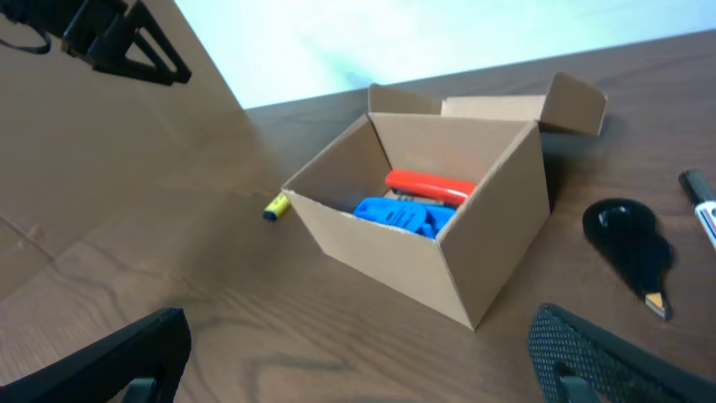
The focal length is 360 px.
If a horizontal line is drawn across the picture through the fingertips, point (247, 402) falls below it.
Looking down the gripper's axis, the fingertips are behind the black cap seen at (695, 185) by 18.4 centimeters.
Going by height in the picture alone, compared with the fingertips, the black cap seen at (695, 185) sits higher.
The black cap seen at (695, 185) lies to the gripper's right.
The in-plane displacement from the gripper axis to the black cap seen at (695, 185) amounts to 25.8 centimeters right and 3.2 centimeters down.
